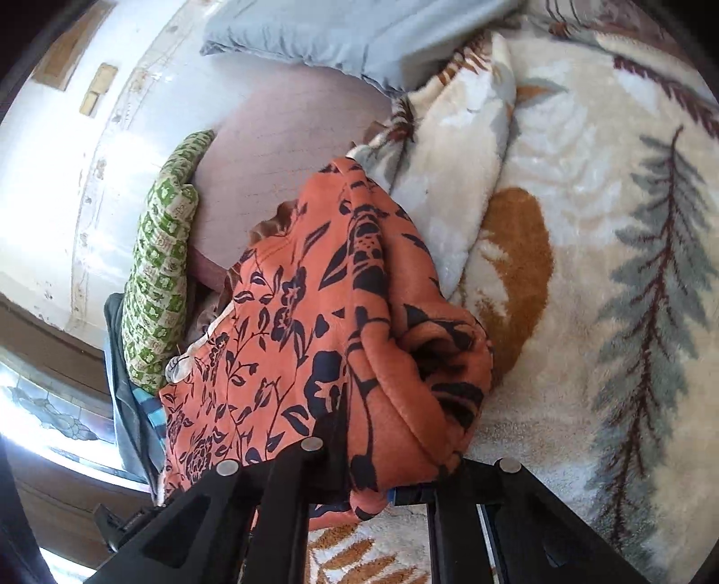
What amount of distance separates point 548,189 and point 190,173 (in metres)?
0.579

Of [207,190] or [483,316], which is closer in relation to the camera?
[483,316]

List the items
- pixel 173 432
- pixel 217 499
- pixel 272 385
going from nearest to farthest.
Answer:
1. pixel 217 499
2. pixel 272 385
3. pixel 173 432

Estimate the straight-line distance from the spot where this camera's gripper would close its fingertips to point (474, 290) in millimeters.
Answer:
80

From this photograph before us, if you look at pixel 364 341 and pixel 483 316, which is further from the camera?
pixel 483 316

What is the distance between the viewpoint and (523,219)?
0.428ft

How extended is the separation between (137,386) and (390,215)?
0.713 m

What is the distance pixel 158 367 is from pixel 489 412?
0.684m

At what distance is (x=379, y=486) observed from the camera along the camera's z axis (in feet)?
0.209

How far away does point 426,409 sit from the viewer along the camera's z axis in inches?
2.77

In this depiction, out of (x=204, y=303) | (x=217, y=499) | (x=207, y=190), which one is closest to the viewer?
(x=217, y=499)

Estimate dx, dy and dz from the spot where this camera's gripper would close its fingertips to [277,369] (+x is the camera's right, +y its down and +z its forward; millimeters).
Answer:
(-66, 3, 66)

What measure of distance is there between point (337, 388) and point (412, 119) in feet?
0.939

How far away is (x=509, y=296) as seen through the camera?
12.8cm

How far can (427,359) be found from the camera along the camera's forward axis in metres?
0.090

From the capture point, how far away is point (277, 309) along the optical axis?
0.222 metres

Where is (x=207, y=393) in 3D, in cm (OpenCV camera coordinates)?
(-19.1, 9.5, 29.0)

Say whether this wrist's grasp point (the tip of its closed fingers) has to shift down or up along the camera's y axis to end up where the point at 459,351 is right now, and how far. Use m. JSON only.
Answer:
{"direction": "up", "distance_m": 0.025}

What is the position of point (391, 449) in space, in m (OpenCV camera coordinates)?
(0.007, 0.035, 0.066)

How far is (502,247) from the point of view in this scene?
138 mm

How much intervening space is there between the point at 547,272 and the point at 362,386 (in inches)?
4.15

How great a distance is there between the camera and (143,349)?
1.541 feet

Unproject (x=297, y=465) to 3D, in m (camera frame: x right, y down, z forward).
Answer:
(-0.019, 0.041, 0.068)

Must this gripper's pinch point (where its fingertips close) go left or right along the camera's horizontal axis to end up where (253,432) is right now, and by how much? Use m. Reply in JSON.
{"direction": "left", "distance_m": 0.085}

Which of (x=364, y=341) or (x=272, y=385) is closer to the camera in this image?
(x=364, y=341)

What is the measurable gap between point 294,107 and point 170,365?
0.535 m

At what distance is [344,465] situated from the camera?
72 millimetres
